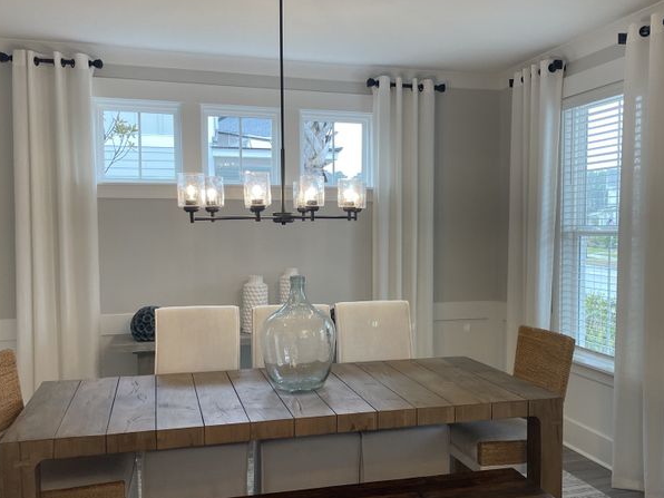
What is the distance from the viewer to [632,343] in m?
3.70

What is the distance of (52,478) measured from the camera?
2.58 metres

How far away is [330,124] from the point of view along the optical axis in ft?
16.8

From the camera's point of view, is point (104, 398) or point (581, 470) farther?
point (581, 470)

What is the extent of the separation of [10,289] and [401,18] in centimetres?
299

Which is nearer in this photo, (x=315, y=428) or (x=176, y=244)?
(x=315, y=428)

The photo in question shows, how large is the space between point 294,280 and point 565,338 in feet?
4.13

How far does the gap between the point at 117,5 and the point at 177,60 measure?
1.03 metres

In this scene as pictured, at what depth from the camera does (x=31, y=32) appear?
427cm

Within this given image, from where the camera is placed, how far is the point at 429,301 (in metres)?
5.07

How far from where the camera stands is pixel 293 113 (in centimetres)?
498

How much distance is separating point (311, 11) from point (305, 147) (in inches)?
54.3

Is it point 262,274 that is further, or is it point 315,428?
point 262,274

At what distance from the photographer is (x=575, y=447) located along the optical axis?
4.42 metres

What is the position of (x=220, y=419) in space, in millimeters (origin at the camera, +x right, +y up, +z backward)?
(-404, -617, -2479)

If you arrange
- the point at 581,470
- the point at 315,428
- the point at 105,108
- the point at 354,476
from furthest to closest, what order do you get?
the point at 105,108 > the point at 581,470 > the point at 354,476 > the point at 315,428

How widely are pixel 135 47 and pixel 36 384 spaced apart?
227 cm

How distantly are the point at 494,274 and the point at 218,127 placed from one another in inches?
93.3

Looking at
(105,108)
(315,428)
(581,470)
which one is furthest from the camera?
(105,108)

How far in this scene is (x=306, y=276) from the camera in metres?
4.99

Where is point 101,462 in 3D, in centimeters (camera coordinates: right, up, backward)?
(-90, -84, -271)

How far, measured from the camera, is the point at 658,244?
3494 mm

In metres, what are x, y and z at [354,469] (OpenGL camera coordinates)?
(0.10, -0.99, -3.03)
